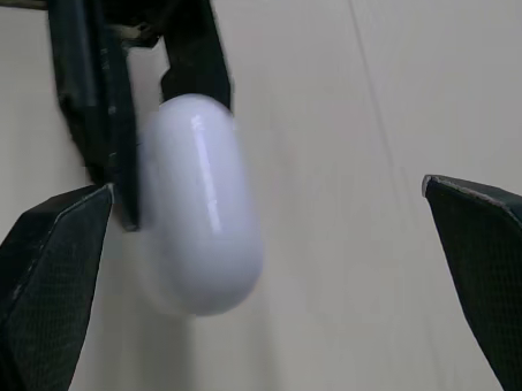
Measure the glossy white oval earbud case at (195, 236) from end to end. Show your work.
Real size ≈ 5.5 cm
Edges: (170, 100), (210, 314)
Apparent size = √((210 - 170)² + (314 - 100)²) = 218 px
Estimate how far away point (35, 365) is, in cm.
6.4
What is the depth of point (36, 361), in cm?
6.4
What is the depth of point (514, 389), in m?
0.071
